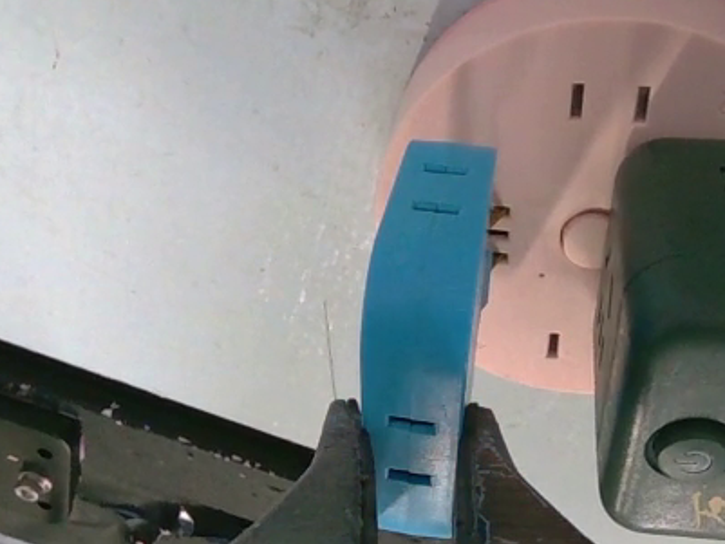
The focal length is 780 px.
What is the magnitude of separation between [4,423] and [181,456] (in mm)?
67

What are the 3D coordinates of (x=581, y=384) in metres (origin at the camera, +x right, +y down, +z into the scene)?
(0.058, 0.030, 0.199)

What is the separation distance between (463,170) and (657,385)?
0.157ft

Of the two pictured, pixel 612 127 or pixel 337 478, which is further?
pixel 612 127

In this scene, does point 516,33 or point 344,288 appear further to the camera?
point 344,288

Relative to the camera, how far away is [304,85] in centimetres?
19.8

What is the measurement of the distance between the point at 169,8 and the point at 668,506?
157 mm

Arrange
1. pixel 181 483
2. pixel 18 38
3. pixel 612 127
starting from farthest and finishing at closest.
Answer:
pixel 181 483 → pixel 18 38 → pixel 612 127

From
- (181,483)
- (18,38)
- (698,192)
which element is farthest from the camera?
(181,483)

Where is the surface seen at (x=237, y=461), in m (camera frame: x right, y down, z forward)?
(-0.047, 0.073, 0.300)

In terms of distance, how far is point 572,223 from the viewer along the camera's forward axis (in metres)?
0.170

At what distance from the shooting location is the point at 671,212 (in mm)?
129

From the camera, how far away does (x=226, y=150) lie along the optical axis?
0.215 metres

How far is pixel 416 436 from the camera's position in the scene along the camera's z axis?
0.394ft

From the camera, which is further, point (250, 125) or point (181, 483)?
point (181, 483)

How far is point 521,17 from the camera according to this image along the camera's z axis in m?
0.153

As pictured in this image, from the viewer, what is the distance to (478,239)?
0.383 ft

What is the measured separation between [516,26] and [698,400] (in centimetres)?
8.0

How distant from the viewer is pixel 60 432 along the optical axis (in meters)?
0.305

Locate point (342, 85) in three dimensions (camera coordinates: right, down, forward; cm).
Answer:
(-0.4, -4.5, 19.6)

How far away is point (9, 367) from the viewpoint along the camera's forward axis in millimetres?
297

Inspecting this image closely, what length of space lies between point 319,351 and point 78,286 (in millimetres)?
80

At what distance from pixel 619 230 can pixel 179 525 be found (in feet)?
0.845
